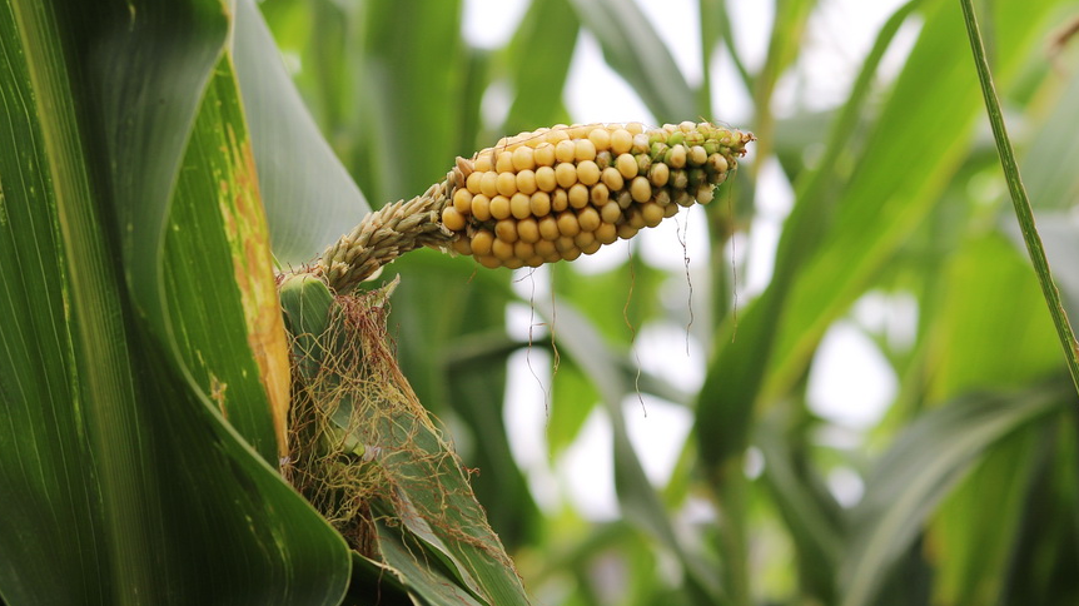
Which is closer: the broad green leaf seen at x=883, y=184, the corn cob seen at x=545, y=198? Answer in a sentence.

Weighing the broad green leaf seen at x=883, y=184 against the corn cob seen at x=545, y=198 for camera distance, the nearer is the corn cob.

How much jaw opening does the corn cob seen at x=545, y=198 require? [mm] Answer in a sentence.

The estimated width of the corn cob seen at x=545, y=198 is 38 millimetres.

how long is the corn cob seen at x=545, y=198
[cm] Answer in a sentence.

The real-world length of the corn cob seen at x=545, y=198 comes to approximately 13.0 centimetres.

